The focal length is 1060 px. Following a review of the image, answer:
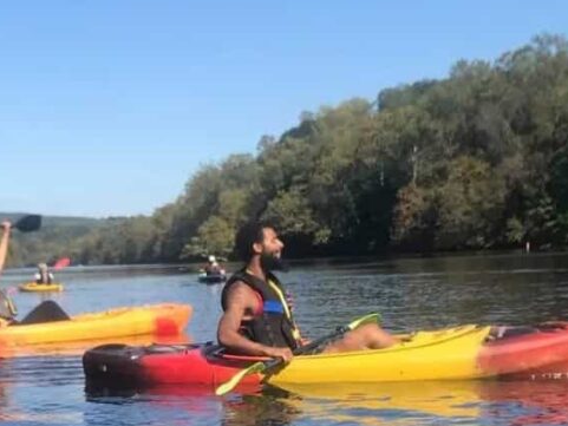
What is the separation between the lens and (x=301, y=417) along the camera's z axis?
8201 millimetres

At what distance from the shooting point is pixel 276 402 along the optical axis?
899cm

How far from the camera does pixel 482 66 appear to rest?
244ft

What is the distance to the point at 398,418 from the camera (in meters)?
7.97

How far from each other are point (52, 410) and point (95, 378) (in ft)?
4.18

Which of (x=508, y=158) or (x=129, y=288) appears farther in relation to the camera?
(x=508, y=158)

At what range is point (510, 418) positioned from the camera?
7875mm

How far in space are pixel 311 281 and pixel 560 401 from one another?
29.0 metres

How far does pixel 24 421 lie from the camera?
8.59 m

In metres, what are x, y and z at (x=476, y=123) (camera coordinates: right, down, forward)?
(12.69, -5.87, 71.83)

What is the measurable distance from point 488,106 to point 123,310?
56.1 metres

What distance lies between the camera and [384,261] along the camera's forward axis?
56.9 meters

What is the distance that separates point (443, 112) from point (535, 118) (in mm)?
8284

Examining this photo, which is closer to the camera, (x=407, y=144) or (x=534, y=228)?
(x=534, y=228)

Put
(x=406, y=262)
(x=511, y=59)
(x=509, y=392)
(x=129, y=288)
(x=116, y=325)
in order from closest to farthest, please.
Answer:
(x=509, y=392)
(x=116, y=325)
(x=129, y=288)
(x=406, y=262)
(x=511, y=59)

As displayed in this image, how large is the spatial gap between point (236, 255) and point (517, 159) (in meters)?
58.7

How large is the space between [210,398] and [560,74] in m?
63.2

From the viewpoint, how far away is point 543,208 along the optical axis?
204 feet

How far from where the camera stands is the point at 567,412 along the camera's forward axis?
26.6ft

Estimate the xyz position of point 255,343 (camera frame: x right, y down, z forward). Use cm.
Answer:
(-26, 120, 959)

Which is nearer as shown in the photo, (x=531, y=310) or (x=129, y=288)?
(x=531, y=310)

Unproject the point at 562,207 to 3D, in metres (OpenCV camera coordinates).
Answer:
(15.71, -0.27, 61.32)

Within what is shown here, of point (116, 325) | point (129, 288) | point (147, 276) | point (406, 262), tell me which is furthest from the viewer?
point (147, 276)
